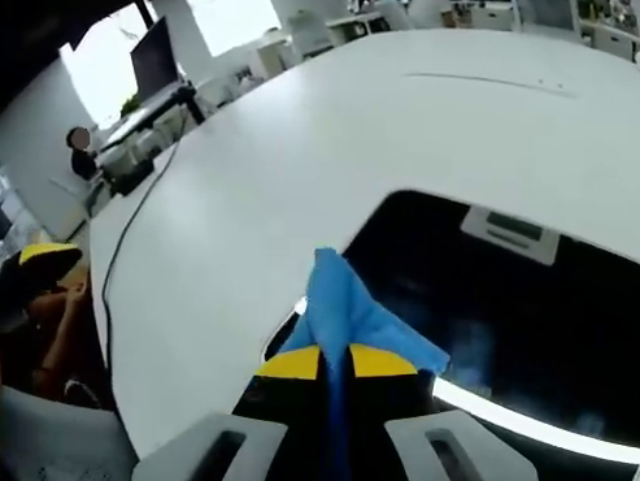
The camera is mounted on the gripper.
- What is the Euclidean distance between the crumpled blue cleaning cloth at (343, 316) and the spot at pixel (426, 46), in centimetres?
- My estimate is 70 centimetres.
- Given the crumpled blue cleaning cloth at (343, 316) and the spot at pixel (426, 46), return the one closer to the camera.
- Going with the crumpled blue cleaning cloth at (343, 316).
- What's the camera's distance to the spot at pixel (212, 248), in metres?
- Close to 0.23 metres.
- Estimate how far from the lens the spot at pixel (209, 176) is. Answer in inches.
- Its depth is about 14 inches.
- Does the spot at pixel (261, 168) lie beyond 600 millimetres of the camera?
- no
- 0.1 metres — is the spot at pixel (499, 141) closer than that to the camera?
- no
